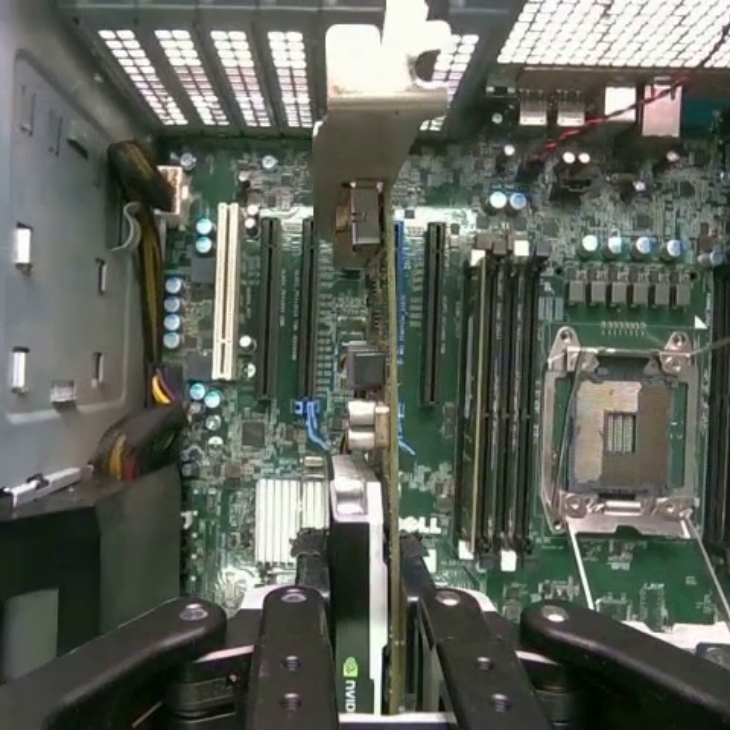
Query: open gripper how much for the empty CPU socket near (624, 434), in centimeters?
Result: 7.7 cm, roughly.
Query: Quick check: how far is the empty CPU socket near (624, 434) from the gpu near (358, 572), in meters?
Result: I get 0.220 m.
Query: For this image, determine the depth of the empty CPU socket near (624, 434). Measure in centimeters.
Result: Roughly 29.5 cm from the viewpoint.
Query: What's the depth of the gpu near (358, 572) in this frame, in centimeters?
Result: Maybe 12.7 cm.
